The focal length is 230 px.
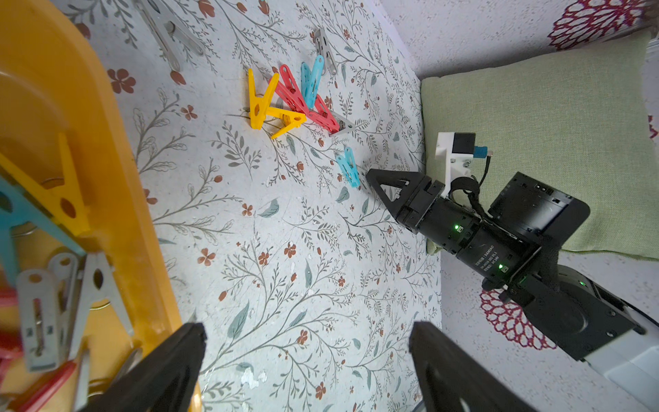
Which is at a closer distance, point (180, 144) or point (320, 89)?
point (180, 144)

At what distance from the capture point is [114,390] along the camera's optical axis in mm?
60

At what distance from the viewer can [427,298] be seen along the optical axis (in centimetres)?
55.3

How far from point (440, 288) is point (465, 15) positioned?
1.968 ft

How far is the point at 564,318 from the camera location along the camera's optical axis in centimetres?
22.0

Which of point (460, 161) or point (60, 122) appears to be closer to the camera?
point (60, 122)

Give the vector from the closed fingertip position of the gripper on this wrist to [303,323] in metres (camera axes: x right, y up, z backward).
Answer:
(-0.011, -0.081, -0.175)

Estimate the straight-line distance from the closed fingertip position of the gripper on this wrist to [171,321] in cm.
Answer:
7.8

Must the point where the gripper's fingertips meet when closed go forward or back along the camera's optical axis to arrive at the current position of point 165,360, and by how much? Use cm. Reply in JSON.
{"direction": "back", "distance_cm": 2.5}

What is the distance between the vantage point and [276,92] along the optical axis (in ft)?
0.865

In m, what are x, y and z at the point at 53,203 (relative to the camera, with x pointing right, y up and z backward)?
(-0.145, 0.000, -0.128)

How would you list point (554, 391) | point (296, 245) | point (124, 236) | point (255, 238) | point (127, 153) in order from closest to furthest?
point (127, 153) → point (124, 236) → point (255, 238) → point (296, 245) → point (554, 391)

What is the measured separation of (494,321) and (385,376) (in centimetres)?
39.3

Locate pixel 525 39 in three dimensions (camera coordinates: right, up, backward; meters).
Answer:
(0.482, 0.349, -0.518)

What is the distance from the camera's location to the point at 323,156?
1.032 feet

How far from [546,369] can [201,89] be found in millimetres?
839

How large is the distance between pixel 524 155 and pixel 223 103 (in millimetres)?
568

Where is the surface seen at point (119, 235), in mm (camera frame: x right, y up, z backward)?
(-114, -17, -136)

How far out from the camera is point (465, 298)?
2.053 ft

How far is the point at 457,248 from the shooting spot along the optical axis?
287mm

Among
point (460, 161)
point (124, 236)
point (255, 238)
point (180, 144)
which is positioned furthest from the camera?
point (460, 161)

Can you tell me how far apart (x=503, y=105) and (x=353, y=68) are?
353mm

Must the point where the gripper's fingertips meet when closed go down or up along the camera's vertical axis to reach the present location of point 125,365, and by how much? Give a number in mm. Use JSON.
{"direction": "down", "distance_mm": 47}

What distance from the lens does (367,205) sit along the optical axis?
0.386 meters

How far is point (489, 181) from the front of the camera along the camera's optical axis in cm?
48.8

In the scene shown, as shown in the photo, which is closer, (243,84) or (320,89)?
(243,84)

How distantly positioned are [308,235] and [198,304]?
0.136 metres
